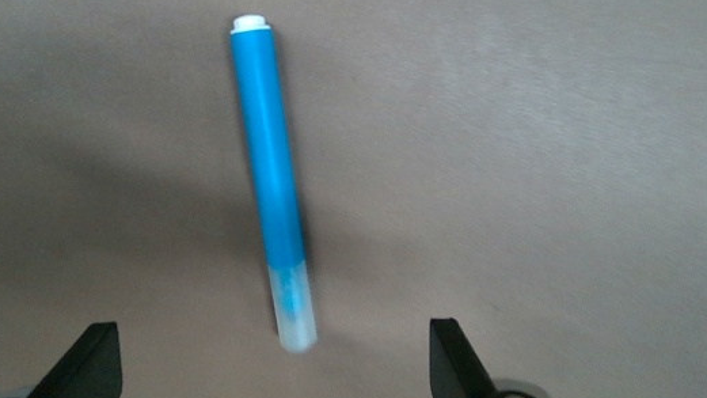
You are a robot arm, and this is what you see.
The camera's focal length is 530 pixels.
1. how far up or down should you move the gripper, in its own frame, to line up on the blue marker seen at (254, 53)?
Up 8.6 centimeters
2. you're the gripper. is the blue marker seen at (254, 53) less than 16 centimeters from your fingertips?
Yes
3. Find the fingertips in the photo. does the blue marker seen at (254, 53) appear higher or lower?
Higher
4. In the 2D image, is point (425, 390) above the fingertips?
No
